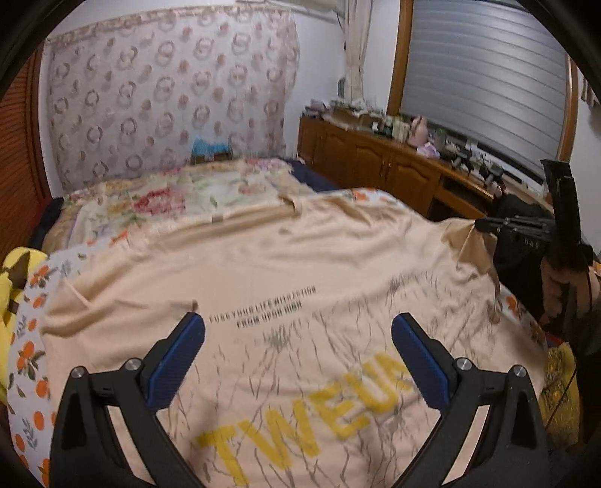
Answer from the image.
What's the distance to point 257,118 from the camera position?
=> about 1821 millimetres
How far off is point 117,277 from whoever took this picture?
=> about 200 millimetres
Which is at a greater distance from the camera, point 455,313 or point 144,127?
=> point 144,127
